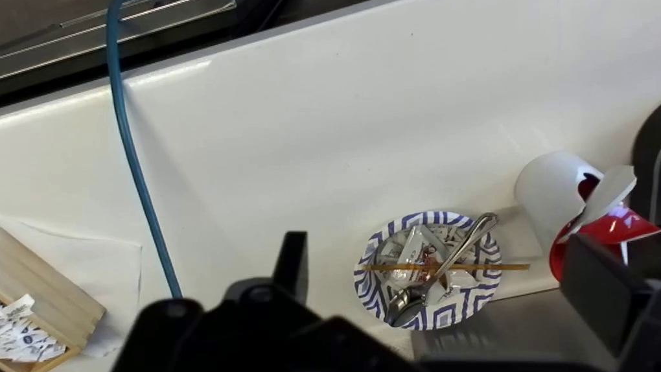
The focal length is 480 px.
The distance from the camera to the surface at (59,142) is 445 mm.
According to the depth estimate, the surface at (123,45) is 429 mm from the camera.
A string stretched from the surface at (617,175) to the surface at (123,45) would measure 424 mm.
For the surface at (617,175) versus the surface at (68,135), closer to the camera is the surface at (617,175).
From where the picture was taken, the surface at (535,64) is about 406 mm away.
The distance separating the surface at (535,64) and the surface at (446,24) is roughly 87 mm.
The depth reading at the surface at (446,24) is 392 mm.
